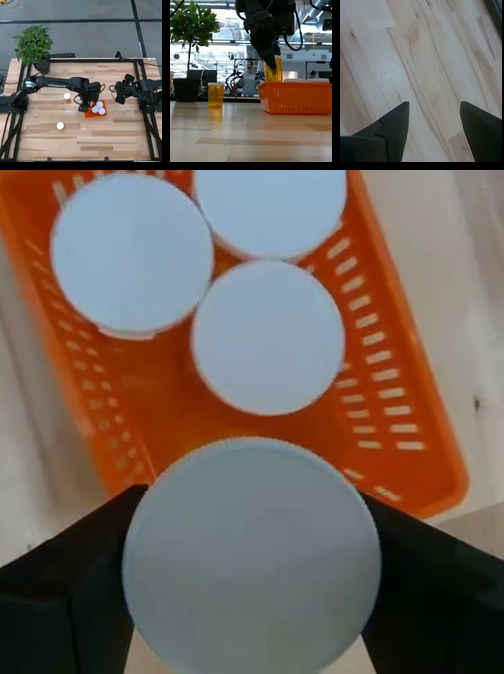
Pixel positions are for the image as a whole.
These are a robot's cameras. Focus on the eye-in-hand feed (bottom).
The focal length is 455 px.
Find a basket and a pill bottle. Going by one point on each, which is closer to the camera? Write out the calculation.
Basket: pixel (409, 410), depth ≈ 16.2 cm
Pill bottle: pixel (251, 556), depth ≈ 7.6 cm
Depths: 7.6 < 16.2
Answer: pill bottle
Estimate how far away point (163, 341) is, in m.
0.194
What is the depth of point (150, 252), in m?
0.127
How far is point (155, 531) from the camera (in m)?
0.075
